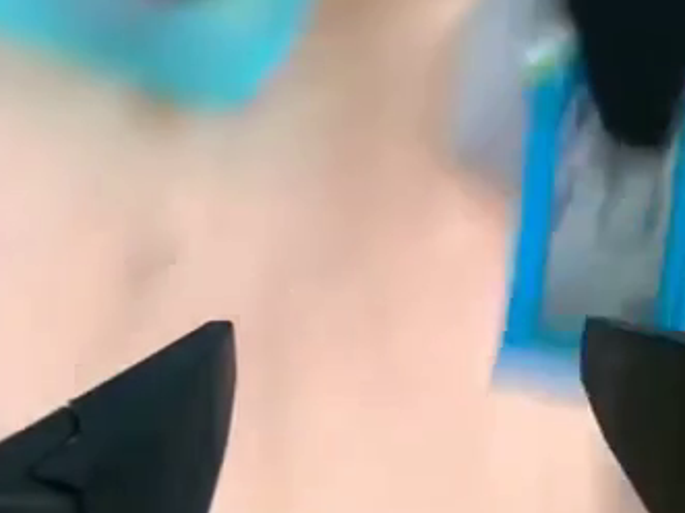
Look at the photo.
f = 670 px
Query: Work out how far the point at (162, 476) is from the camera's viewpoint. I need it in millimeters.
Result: Somewhere near 77 mm.
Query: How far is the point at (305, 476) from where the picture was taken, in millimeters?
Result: 288 mm.
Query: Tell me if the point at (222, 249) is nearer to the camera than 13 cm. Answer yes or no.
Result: no
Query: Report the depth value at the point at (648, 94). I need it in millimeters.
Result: It's 119 mm away.
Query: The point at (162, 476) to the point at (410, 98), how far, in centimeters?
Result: About 34.1 cm, straight-line.
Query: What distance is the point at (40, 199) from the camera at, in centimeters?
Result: 29.0 cm, roughly.
